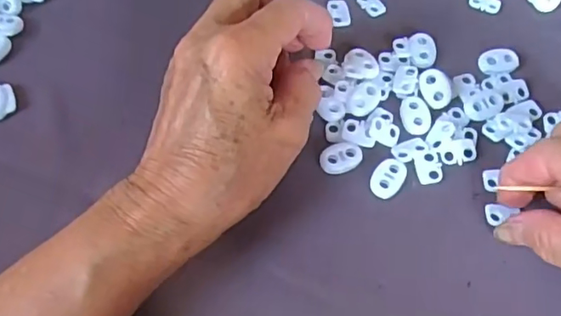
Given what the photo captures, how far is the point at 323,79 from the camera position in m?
0.307

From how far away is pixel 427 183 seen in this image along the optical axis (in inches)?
11.30

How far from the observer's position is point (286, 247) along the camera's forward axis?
0.900ft

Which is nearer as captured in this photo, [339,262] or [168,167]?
[168,167]

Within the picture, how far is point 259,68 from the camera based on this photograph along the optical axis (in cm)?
23.8

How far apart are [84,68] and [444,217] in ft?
0.700

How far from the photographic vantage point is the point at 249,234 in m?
0.275

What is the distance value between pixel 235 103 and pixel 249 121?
0.010 meters

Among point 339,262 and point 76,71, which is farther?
point 76,71

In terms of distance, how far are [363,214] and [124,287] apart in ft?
0.395

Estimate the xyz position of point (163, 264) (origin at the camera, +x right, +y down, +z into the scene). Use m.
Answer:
(-0.049, 0.045, 0.232)

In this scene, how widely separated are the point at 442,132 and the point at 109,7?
20.8 centimetres

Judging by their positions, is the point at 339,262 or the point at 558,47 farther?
the point at 558,47

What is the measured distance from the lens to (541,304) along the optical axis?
25.7 cm

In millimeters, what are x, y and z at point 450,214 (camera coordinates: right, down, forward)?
(86, 29, 280)

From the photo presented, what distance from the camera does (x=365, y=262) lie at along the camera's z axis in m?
0.271

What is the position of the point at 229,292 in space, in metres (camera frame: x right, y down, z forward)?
(-0.024, 0.065, 0.266)

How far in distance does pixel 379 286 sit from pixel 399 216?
0.121 feet

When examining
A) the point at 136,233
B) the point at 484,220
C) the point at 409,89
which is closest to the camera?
the point at 136,233

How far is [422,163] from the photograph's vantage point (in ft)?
0.953

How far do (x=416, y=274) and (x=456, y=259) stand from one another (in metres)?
0.022

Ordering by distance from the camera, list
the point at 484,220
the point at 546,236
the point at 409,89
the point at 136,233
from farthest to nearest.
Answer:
the point at 409,89, the point at 484,220, the point at 546,236, the point at 136,233

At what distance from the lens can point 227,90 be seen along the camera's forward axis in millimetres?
233
